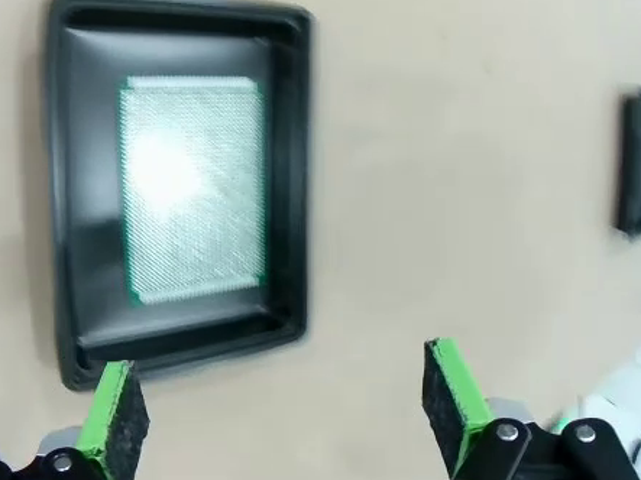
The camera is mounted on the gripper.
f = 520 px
Pixel (x=126, y=110) has a depth from the camera of 242 mm.
Pixel (x=222, y=249) has a depth from the camera of 288 mm.
Of pixel (x=434, y=298) and pixel (x=97, y=45), the one in front from the camera's view is pixel (x=97, y=45).
When pixel (x=34, y=57) and pixel (x=491, y=230) are compared by distance to the camera, the closer is pixel (x=34, y=57).
